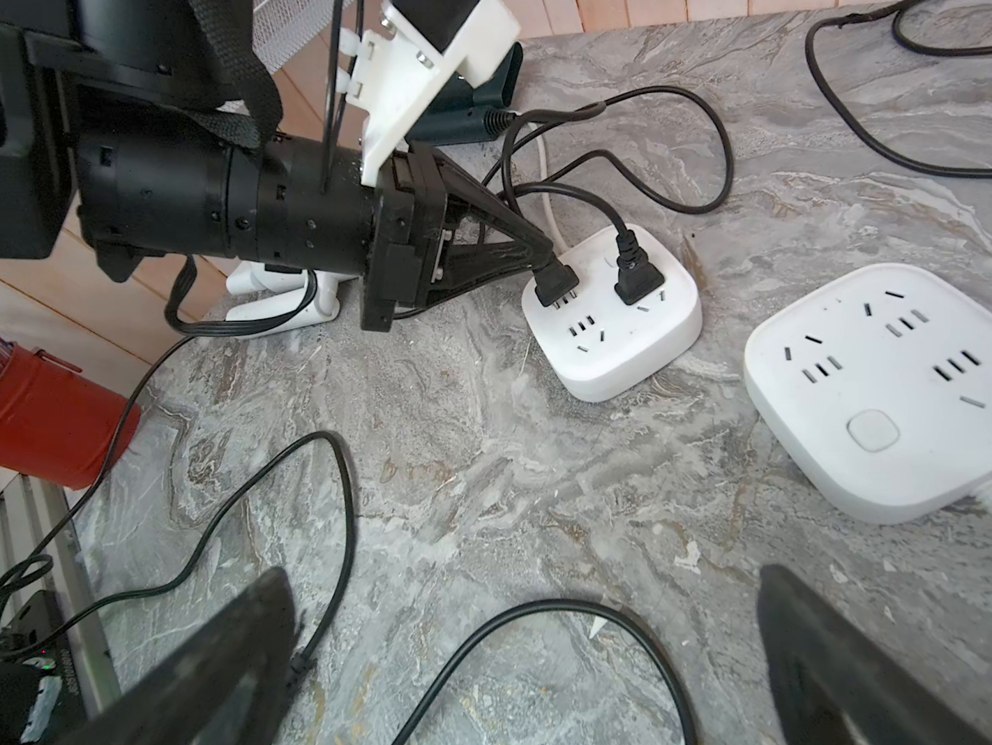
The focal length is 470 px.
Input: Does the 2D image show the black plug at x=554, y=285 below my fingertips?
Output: No.
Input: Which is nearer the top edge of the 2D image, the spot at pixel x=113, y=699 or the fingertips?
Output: The fingertips.
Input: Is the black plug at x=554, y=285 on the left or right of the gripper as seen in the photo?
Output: Right.
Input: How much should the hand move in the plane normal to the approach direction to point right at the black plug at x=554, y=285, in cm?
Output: Right by 1.3 centimeters and down by 2.2 centimeters.
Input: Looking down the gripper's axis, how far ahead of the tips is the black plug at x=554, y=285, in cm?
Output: About 21.3 centimeters.
